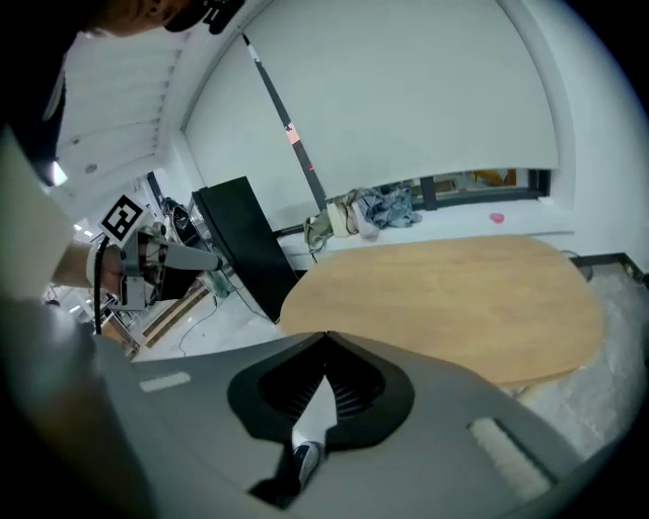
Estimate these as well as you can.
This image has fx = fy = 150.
> The table at (457, 295) — depth?
293 mm.
> What's the as-the-crow-flies distance from the table at (457, 295) to pixel (196, 165)?
2908 mm.
> Where along the depth axis is pixel (240, 325), counting from the camera?
1208 mm.
> depth from camera for pixel (224, 153)
1277 mm.
> I need to know: is pixel (372, 167) over 480 mm from the camera?
Yep.
